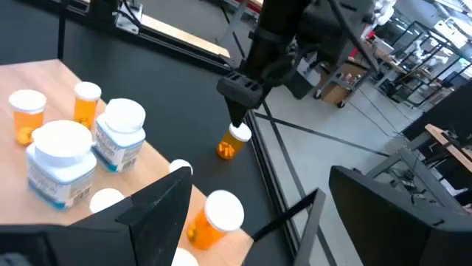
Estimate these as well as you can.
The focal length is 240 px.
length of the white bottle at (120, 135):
3.5 inches.
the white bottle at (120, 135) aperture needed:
2.1 inches.
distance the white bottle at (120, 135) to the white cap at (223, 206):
5.3 inches.
